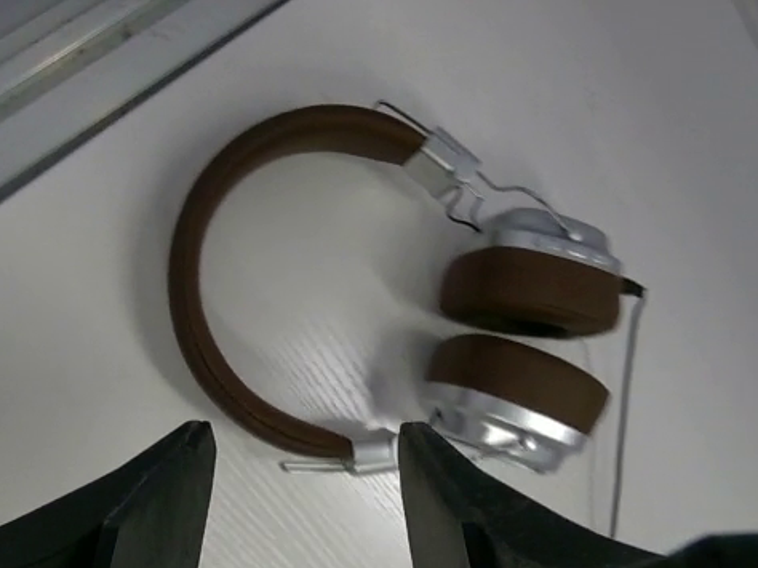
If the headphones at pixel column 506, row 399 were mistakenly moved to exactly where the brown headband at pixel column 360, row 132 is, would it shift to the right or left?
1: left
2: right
1
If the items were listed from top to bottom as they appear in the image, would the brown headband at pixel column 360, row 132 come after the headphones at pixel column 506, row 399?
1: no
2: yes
1
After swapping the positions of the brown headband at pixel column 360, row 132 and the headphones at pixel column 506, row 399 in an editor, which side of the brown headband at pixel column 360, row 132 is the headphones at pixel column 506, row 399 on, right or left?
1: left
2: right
1
